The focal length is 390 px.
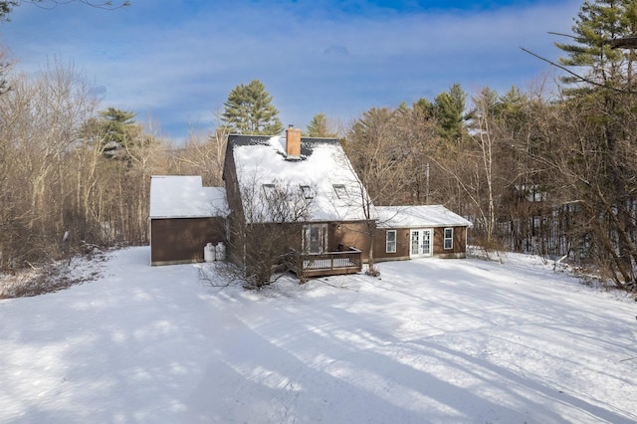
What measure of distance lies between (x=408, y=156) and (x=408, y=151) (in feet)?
3.38

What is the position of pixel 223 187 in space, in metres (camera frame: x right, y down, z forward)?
(-5.90, -1.51, 24.22)

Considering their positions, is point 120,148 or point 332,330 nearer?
point 332,330

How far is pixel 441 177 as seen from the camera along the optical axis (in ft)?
113

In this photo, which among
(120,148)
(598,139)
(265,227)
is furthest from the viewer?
(120,148)

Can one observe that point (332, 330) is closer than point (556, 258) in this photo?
Yes

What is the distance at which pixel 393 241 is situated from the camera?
2152 cm

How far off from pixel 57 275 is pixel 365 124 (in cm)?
2869

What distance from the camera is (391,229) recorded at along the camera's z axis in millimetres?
21266

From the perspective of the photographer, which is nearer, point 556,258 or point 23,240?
point 23,240

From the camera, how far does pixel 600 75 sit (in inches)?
761

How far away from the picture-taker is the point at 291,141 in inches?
874

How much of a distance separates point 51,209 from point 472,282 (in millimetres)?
24298

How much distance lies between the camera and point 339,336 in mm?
10773

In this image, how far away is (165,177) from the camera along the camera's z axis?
2419cm

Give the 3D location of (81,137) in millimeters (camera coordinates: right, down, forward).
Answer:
(-18644, -5824, 30656)

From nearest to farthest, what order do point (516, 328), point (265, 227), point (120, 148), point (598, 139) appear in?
1. point (516, 328)
2. point (265, 227)
3. point (598, 139)
4. point (120, 148)

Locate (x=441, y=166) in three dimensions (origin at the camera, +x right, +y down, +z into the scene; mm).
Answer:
(9398, -3463, 29844)

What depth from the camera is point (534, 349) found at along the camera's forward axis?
954cm

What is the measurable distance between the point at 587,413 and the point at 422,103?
3692 cm

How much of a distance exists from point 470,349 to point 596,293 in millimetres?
9650

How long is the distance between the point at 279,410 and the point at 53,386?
200 inches

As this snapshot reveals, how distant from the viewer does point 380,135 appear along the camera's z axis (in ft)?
75.0
